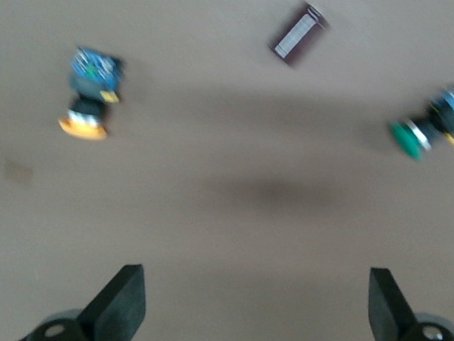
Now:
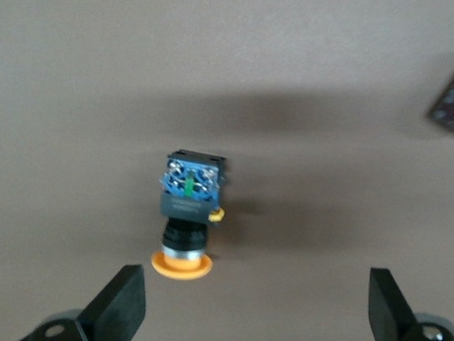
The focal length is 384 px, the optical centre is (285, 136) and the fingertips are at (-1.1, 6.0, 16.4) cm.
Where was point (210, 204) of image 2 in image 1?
[105, 87]
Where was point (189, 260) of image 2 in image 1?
[87, 123]
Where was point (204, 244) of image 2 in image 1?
[100, 116]
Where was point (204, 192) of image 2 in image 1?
[101, 78]
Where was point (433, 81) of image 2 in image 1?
[274, 22]
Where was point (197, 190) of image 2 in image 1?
[96, 75]
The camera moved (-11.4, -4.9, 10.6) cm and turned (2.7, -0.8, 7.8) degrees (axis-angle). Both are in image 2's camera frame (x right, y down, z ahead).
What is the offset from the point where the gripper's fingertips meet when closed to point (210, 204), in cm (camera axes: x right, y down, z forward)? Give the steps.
Same point in image 1: (105, 87)
Lens distortion: small
With the camera's turn undone = (105, 87) rotated by (-2.7, 0.8, -7.8) degrees = (108, 130)
Shift in x = 108 - 210 = -102 px
Pixels from centre = 108 - 285 = -177 px
Depth = (focal length * move right - pixels from centre * move ahead) / shift = (384 * (-11.4) - (-177) * 10.6) / (-102) = (-4377.6 - (-1876.2)) / (-102) = -2501.4 / (-102) = 24.5 cm
Right of the camera = (x - centre x) * depth / focal length = (210 - 285) * 24.5 / 384 = -4.8 cm
Down from the camera = (y - centre y) * depth / focal length = (204 - 136) * 24.5 / 384 = 4.3 cm
From the fingertips = (right, down, depth) - fingertips = (-4.8, 4.3, 24.5) - (-1.1, 6.0, 16.4) = (-3.7, -1.7, 8.1) cm
Would closing now pinch that exact spot? no
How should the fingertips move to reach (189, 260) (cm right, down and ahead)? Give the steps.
Same point in image 1: (87, 123)
Lens distortion: small
With the camera's turn undone = (87, 123) rotated by (-2.7, 0.8, -7.8) degrees = (95, 168)
Shift in x = 95 - 189 = -94 px
Pixels from centre = 95 - 285 = -190 px
Depth = (focal length * move right - pixels from centre * move ahead) / shift = (384 * (-11.4) - (-190) * 10.6) / (-94) = (-4377.6 - (-2014)) / (-94) = -2363.6 / (-94) = 25.1 cm
Right of the camera = (x - centre x) * depth / focal length = (189 - 285) * 25.1 / 384 = -6.3 cm
Down from the camera = (y - centre y) * depth / focal length = (260 - 136) * 25.1 / 384 = 8.1 cm
From the fingertips = (right, down, depth) - fingertips = (-6.3, 8.1, 25.1) - (-1.1, 6.0, 16.4) = (-5.2, 2.1, 8.7) cm
Would closing now pinch that exact spot? no
